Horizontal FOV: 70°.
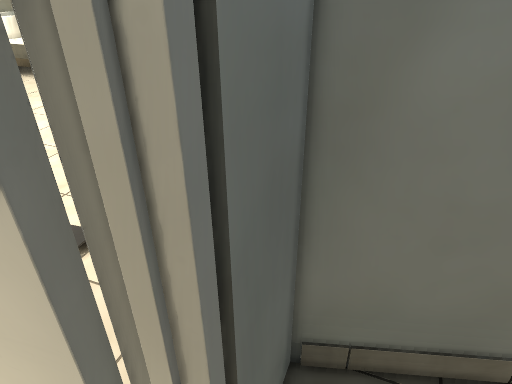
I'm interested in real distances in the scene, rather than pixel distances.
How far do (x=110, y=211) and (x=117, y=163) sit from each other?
44mm

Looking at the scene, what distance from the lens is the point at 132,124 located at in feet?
0.744

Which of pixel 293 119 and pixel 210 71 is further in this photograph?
pixel 293 119

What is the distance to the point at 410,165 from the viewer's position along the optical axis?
53.6cm

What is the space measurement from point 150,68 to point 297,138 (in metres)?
0.309

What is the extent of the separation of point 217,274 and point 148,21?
0.775 ft

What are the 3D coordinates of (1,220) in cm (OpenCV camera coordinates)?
(-17.6, 2.0, 25.3)

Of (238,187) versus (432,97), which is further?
(432,97)

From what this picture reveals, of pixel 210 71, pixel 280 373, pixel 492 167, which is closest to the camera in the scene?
pixel 210 71

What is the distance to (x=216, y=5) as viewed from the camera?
0.752ft

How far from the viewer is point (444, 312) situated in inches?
26.81

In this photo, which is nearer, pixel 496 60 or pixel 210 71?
pixel 210 71

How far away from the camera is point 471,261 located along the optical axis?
0.615m

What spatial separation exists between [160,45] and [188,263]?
0.500 feet

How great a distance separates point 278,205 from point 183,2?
0.298 metres

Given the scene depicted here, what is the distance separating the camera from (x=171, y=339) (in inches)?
13.01

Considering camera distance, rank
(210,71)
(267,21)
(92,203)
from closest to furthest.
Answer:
(210,71)
(92,203)
(267,21)

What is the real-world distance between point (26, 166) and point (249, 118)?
0.171 meters

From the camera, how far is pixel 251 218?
37.1cm

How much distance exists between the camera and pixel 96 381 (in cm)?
36.1

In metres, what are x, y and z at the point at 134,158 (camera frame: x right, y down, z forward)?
(-0.078, -0.022, 0.235)

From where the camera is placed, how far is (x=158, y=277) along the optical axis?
0.290 m

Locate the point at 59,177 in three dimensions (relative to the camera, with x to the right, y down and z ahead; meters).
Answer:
(-0.821, -0.061, 1.531)
